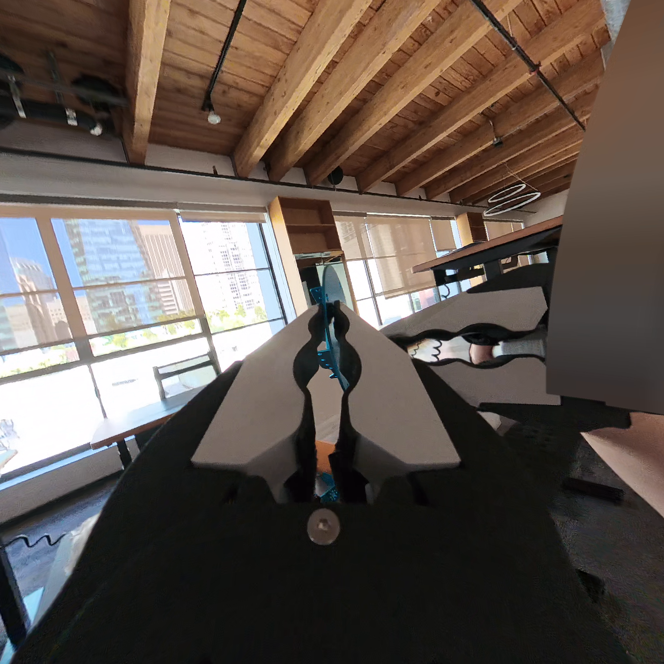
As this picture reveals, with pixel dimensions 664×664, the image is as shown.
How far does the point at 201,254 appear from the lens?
3.748 metres

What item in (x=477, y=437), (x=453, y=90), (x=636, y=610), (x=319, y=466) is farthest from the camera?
(x=453, y=90)

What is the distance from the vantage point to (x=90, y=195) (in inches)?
111.33

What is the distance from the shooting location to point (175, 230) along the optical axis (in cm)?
354.2

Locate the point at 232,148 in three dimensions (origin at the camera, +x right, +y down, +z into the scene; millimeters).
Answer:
(-1300, -2411, 3654)

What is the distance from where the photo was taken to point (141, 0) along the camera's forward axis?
5.730 ft

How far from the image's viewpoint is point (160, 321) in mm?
3381

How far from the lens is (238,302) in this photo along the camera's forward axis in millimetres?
4024

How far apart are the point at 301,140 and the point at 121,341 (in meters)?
3.183

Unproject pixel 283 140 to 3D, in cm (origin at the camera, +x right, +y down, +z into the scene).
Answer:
(-65.0, -254.4, 370.3)

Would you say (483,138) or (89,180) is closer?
(89,180)

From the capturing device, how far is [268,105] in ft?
9.726

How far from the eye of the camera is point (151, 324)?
329.8 centimetres

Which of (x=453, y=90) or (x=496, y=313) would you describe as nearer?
(x=496, y=313)

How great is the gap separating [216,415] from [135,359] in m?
3.835

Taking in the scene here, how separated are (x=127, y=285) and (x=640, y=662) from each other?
425.0cm

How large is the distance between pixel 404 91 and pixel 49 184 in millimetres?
3724

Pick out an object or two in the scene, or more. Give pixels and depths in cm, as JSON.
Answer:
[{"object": "raised desk", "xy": [485, 251], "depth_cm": 124.5}, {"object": "round blue metal disc", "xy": [331, 343], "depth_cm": 13.5}, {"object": "wooden desk", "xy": [144, 420], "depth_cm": 138.9}]
